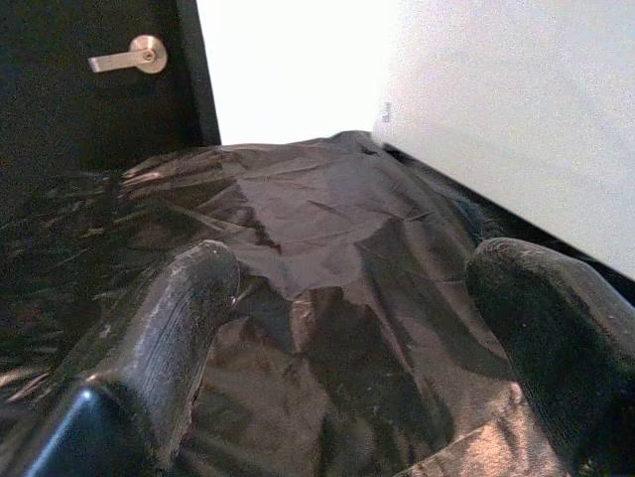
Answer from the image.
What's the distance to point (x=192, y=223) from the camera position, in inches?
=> In this image, the depth of point (x=192, y=223) is roughly 15.6 inches.
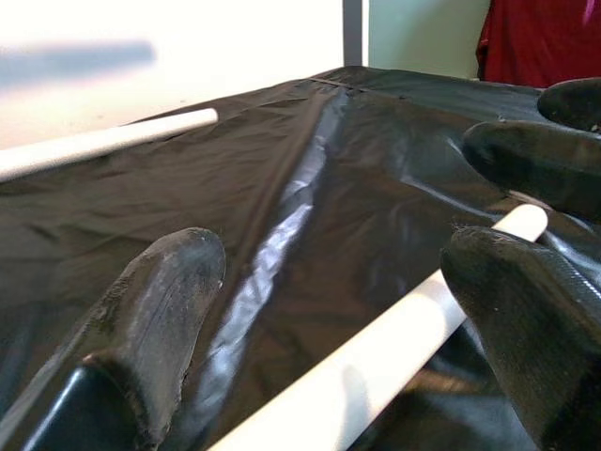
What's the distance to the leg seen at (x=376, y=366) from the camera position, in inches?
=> In this image, the depth of the leg seen at (x=376, y=366) is roughly 6.3 inches.
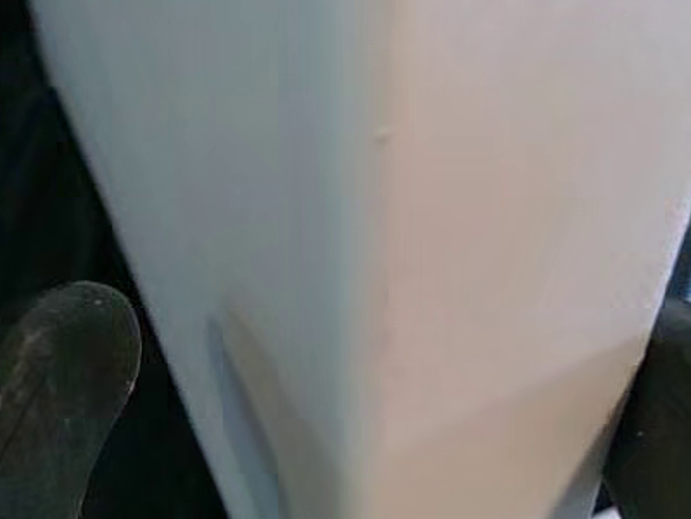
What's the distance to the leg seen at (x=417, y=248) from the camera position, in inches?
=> In this image, the depth of the leg seen at (x=417, y=248) is roughly 2.4 inches.
